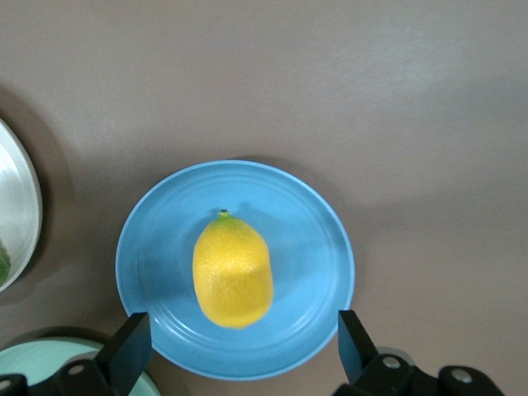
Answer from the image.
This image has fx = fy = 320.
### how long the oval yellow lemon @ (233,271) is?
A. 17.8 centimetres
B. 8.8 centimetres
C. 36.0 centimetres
B.

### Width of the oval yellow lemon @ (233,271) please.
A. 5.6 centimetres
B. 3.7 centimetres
A.

